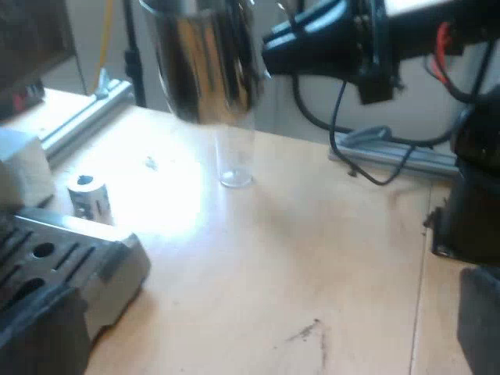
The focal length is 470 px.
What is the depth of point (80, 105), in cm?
67.7
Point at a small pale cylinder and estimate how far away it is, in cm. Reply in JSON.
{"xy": [91, 194], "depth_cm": 51.4}
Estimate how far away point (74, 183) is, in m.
0.52
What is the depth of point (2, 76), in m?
0.27
